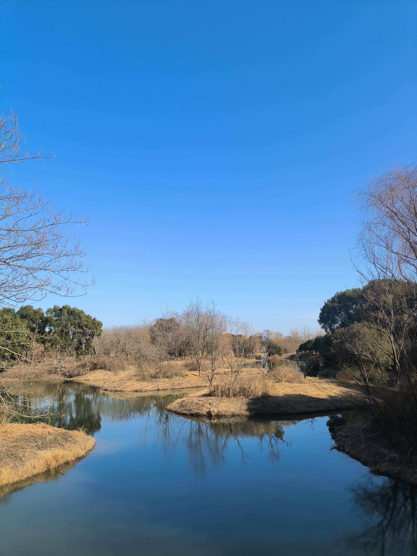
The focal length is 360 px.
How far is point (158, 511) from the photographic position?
7703 mm

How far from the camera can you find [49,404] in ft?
65.7

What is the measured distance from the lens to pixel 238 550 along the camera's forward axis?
20.0 feet

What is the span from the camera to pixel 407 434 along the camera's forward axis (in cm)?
912

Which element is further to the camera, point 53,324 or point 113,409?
point 53,324

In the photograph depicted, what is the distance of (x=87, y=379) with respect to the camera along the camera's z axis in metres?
33.2

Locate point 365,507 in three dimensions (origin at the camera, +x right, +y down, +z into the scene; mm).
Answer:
(3352, 4907, 7707)

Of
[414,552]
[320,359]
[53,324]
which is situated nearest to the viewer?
[414,552]

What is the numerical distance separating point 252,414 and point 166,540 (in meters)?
10.9

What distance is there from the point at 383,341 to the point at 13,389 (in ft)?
65.4

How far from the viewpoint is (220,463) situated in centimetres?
1102

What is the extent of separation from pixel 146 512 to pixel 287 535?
2988mm

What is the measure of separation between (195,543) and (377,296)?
42.3 ft

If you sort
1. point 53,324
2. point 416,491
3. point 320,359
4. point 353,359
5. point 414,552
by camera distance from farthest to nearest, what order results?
1. point 53,324
2. point 320,359
3. point 353,359
4. point 416,491
5. point 414,552

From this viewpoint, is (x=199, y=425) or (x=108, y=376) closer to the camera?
(x=199, y=425)

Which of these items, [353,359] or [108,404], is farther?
[108,404]

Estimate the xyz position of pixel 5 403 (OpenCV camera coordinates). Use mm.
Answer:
(-6048, 3746, 10734)

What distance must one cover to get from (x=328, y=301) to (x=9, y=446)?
49471 millimetres

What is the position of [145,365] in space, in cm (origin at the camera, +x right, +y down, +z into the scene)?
(-546, 757, 3116)

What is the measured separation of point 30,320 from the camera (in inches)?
1394

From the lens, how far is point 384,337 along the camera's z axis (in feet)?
64.0

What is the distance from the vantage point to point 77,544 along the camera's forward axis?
253 inches

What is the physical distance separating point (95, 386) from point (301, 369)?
19.8 metres
